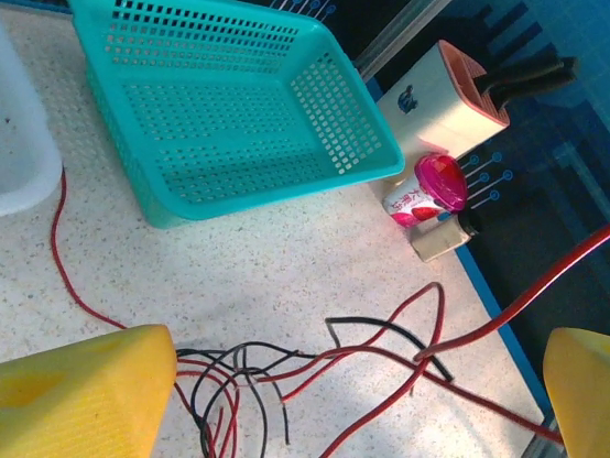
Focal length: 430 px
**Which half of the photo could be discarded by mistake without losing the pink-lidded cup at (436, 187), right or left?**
left

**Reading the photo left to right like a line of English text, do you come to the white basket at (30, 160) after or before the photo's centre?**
before

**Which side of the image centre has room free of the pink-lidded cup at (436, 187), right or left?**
left

